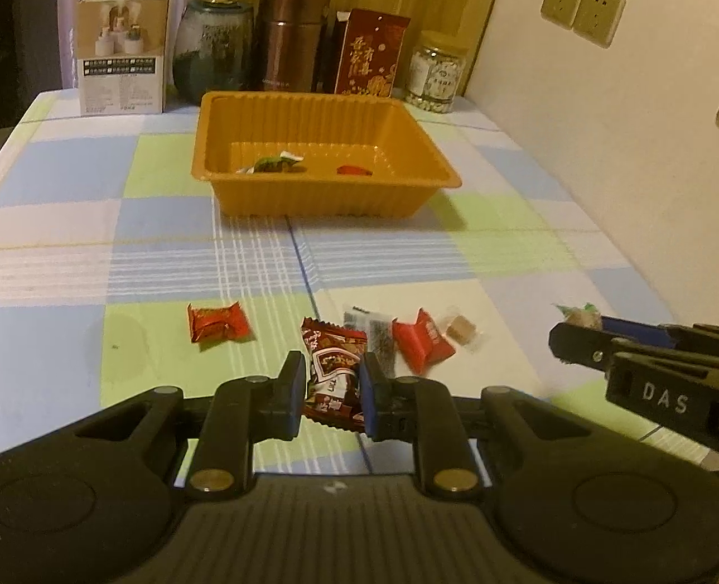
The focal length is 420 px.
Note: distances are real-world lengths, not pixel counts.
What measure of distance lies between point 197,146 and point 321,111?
0.207 m

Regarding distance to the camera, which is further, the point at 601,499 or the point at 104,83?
the point at 104,83

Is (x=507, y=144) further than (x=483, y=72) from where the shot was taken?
No

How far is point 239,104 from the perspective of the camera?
479mm

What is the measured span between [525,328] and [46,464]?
0.401 metres

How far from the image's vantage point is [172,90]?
22.91 inches

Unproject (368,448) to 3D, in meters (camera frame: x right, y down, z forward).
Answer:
(0.007, 0.110, 0.277)

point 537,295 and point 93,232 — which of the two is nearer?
point 93,232

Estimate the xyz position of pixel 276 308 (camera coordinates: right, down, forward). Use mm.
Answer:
(-69, 14, 345)

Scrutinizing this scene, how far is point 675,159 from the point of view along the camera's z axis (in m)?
0.424

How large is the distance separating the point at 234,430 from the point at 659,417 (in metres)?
0.146

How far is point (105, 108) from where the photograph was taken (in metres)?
0.484

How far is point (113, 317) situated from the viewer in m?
0.293

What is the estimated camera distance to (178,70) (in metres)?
0.525

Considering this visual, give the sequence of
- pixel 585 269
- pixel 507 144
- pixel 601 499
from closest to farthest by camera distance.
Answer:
1. pixel 601 499
2. pixel 585 269
3. pixel 507 144

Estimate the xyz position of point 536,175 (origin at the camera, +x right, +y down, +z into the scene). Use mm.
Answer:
(299, -188, 634)

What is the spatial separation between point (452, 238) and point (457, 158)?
0.209m

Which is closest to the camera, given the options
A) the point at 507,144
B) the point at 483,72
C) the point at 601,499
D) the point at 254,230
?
the point at 601,499

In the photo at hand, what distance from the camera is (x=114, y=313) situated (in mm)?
295

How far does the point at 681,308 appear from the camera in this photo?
44.7 cm

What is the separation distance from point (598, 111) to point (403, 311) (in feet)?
1.558

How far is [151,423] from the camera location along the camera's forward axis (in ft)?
0.250

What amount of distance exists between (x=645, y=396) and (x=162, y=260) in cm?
36.7
